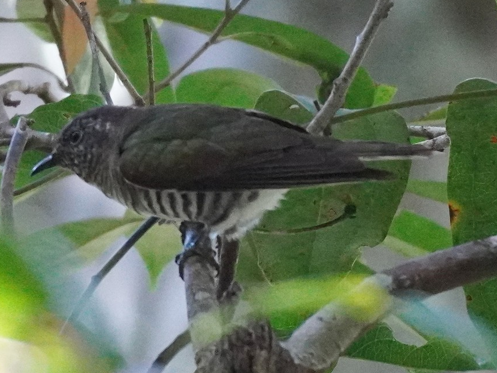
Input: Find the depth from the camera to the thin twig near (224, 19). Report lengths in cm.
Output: Maybe 40.4 cm.
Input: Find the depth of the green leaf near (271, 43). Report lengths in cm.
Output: Maybe 42.2 cm.
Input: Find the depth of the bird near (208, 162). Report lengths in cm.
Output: Maybe 39.5 cm.
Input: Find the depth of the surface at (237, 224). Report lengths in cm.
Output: Maybe 40.2 cm.
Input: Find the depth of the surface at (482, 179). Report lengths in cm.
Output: Maybe 35.4 cm.
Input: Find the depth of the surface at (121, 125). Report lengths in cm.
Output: Maybe 43.3 cm.
